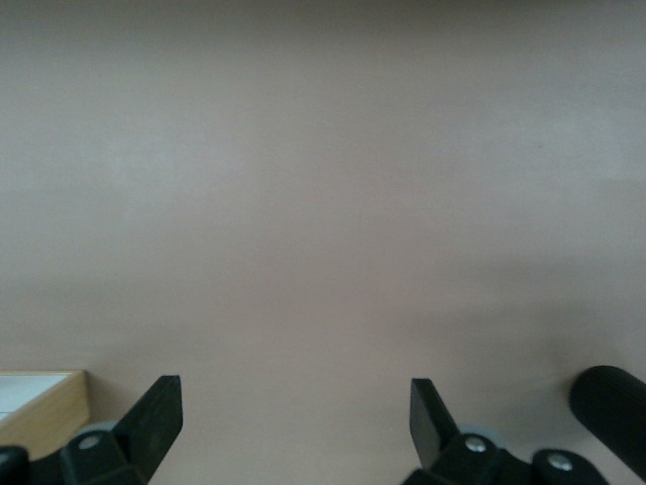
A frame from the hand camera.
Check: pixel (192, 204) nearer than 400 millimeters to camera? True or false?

false

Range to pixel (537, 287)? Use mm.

The camera is 529 millimeters from pixel (537, 287).

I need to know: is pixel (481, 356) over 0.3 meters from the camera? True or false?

true

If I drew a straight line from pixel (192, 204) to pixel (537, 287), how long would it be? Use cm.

roughly 48.6 centimeters

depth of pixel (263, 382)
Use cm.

Roughly 56.2 centimeters.

